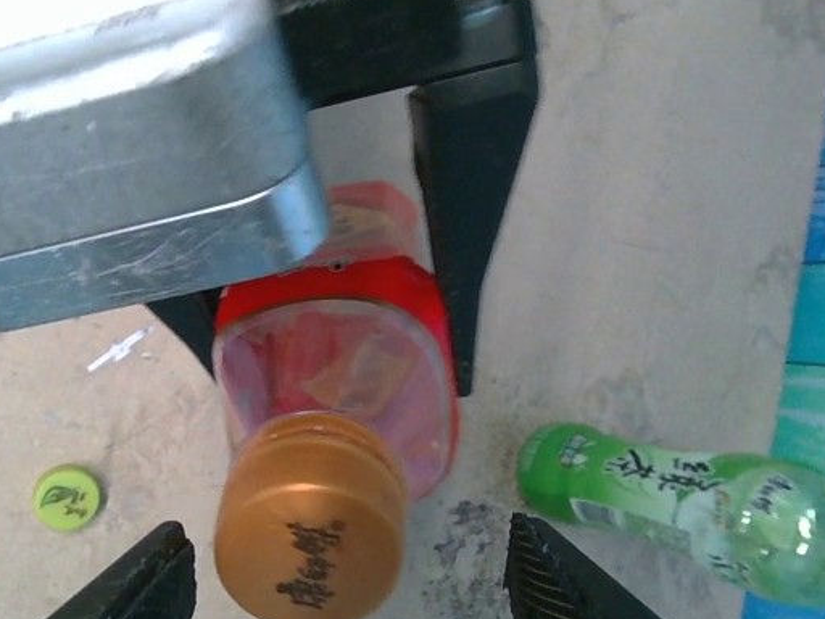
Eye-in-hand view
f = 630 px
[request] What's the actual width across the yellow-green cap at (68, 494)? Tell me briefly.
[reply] 2.9 centimetres or so.
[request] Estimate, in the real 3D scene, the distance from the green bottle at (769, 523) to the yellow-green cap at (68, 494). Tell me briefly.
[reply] 32.2 centimetres
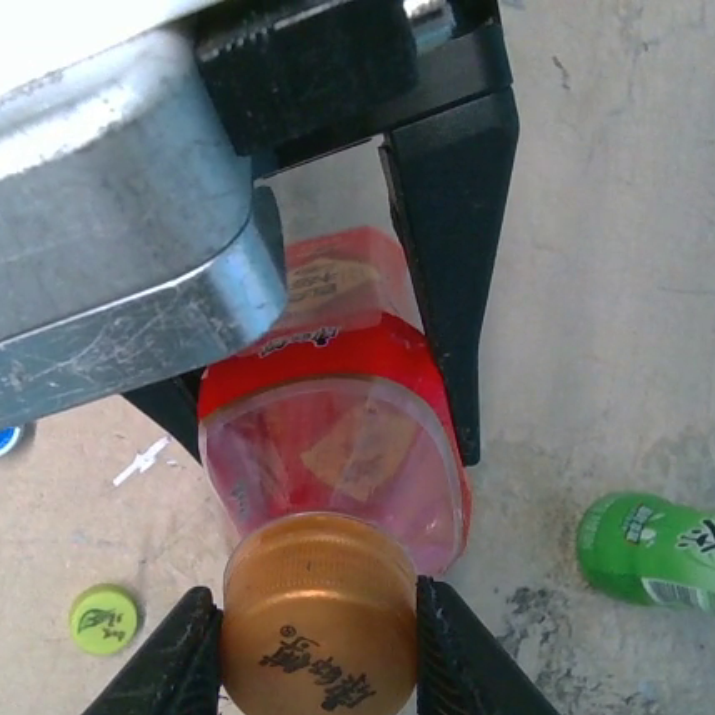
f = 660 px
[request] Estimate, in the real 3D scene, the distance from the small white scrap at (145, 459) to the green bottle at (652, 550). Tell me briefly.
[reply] 27.2 centimetres
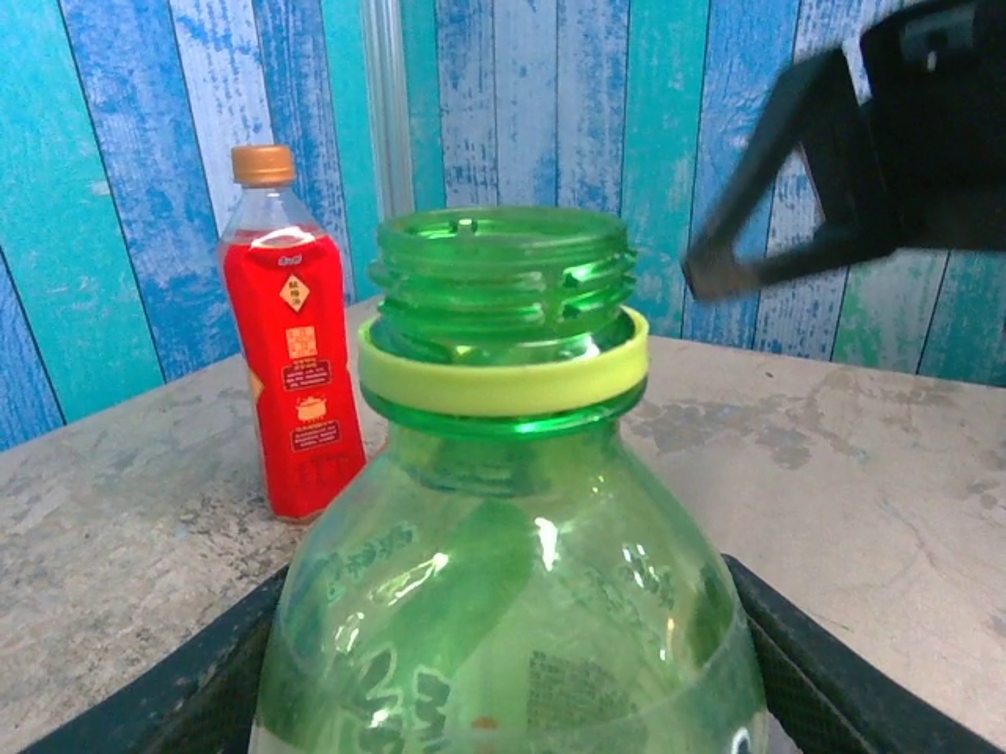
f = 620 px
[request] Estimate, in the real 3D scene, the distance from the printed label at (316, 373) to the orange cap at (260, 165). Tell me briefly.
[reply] 11.4 centimetres
